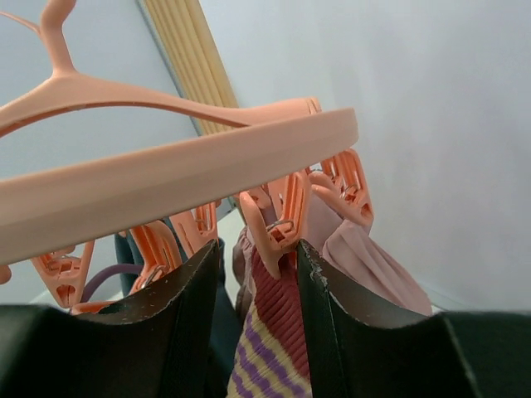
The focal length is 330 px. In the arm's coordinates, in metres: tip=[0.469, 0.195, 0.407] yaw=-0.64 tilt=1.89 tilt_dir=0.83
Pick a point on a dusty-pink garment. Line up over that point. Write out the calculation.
Dusty-pink garment: at (349, 249)
Going straight down, the gripper lands at: (257, 245)
Gap right in the picture ≈ 0.052 m
Gap up in the picture ≈ 0.113 m
Picture right, in the arm's axes = (cos(yaw), sin(yaw)) = (cos(-0.64), sin(-0.64)) = (0.802, -0.597)
Picture up, in the arm's axes = (-sin(yaw), cos(yaw)) = (0.597, 0.802)
Move = gap right · picture right + gap up · picture up = 0.052 · (0.802, -0.597) + 0.113 · (0.597, 0.802) = (0.109, 0.060) m
New position = tip + move = (0.469, 0.195) + (0.109, 0.060) = (0.578, 0.255) m
Length of the move = √(0.109² + 0.060²) = 0.124 m
Lined up before the move (within 0.02 m)? 0.124 ≥ 0.02, so no
